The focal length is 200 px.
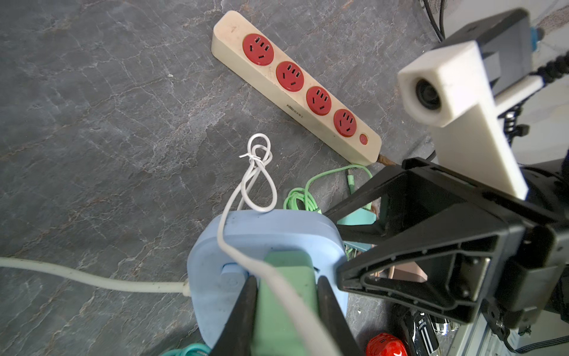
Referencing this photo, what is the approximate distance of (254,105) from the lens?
0.803 feet

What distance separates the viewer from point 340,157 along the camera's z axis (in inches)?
11.28

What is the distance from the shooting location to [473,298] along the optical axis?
0.333ft

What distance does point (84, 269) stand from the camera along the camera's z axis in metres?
0.16

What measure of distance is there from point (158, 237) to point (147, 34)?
0.20m

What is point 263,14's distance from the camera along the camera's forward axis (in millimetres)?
278

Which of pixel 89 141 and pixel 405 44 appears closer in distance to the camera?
pixel 89 141

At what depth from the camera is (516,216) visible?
9.6cm

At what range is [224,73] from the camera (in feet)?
0.78

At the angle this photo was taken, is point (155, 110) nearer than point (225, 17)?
Yes

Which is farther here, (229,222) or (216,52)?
(216,52)

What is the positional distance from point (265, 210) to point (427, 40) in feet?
1.86

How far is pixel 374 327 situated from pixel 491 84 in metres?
0.28

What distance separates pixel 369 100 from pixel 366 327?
0.31 metres

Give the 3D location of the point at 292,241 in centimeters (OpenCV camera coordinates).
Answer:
(0.2, 3.3, 10.7)

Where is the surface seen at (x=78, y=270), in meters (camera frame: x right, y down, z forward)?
(-0.165, 0.069, 0.155)

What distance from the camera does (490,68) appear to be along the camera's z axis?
87 millimetres
